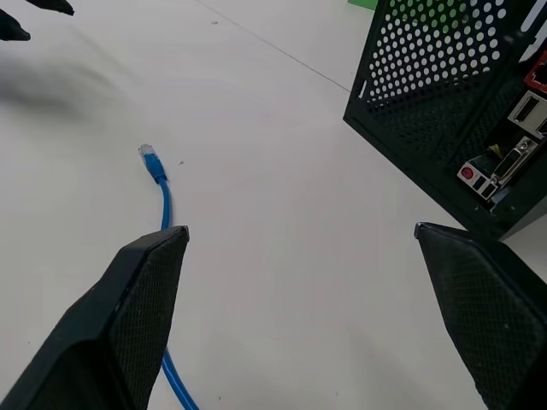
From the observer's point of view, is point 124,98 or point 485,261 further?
point 124,98

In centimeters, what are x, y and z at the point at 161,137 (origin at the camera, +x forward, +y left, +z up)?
(29.0, 9.3, 5.8)

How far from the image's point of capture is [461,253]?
0.260 ft

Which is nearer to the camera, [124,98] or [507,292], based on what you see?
[507,292]

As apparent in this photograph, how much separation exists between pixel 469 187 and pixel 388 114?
0.092 meters

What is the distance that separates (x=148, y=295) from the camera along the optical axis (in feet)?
0.237

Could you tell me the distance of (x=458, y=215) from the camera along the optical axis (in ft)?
0.891

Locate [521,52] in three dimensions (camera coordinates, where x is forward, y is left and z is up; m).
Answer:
(0.197, -0.149, 0.091)

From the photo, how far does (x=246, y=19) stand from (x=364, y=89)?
27.5 cm

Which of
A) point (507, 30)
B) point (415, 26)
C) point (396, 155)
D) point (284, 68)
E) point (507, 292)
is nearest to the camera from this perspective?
point (507, 292)

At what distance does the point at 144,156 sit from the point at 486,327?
25.2 cm

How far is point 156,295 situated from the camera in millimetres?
77

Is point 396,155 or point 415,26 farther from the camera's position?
point 396,155

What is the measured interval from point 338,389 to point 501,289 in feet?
0.381

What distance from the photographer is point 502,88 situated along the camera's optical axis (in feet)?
0.697

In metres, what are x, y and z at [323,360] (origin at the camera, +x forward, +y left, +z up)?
(0.168, -0.027, -0.077)

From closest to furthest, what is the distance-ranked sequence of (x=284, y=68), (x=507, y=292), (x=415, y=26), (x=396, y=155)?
(x=507, y=292), (x=415, y=26), (x=396, y=155), (x=284, y=68)

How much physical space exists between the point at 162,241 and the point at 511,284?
7.7 centimetres

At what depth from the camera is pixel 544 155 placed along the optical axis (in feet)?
0.680

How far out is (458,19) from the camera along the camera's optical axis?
0.221 metres

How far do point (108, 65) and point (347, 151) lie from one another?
26.8cm

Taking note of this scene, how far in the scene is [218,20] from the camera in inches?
18.77

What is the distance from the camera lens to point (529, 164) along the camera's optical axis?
217mm
